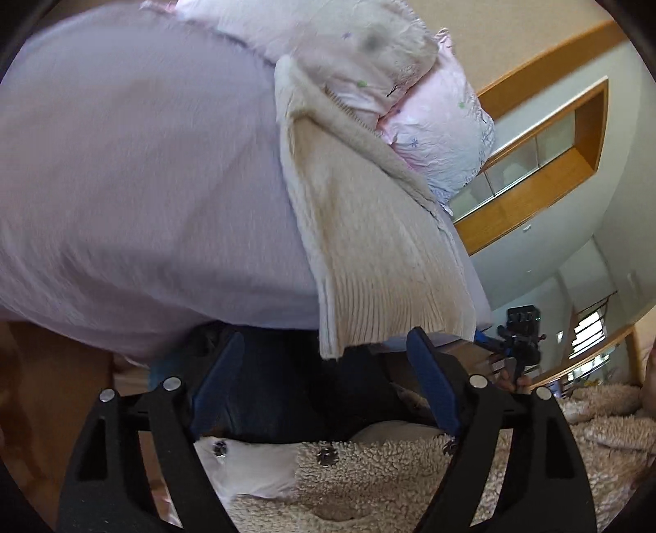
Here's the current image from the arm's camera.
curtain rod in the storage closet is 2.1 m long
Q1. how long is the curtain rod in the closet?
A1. 2.1 m

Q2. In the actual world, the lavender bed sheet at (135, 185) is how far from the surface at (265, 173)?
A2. Just about 0.092 metres.

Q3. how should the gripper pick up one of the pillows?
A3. pinch a corner and lift gently

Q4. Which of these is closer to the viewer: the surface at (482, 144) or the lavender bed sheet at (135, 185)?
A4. The lavender bed sheet at (135, 185), it seems.

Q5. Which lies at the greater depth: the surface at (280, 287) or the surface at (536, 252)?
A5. The more distant is the surface at (536, 252).

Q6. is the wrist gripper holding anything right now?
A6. no, nothing between its jaws

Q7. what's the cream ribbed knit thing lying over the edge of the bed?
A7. looks like a sweater or knit garment

